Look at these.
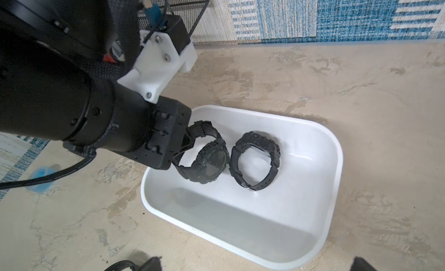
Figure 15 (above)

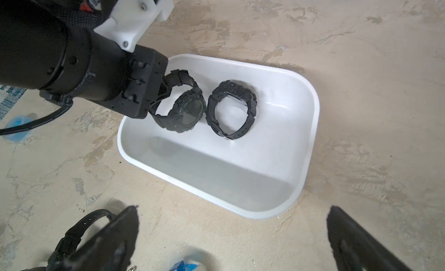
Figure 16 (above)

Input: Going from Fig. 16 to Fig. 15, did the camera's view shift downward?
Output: no
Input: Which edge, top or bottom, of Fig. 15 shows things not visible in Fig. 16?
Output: top
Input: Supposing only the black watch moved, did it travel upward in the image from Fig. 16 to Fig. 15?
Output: no
